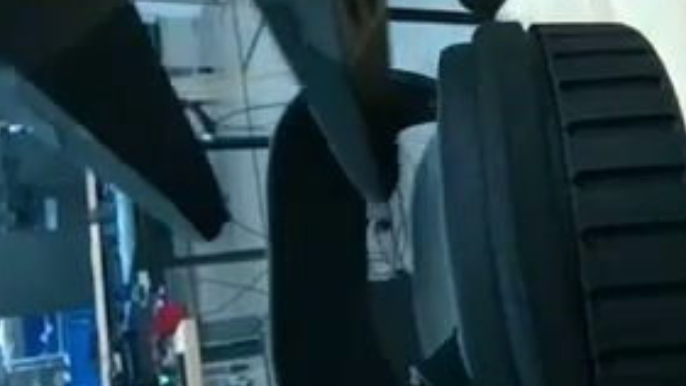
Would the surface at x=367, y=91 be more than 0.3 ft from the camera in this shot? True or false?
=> True.
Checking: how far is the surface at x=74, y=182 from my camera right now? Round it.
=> 11 ft.
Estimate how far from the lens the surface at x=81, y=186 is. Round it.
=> 11 ft.
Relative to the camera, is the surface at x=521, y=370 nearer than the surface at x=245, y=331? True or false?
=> True.
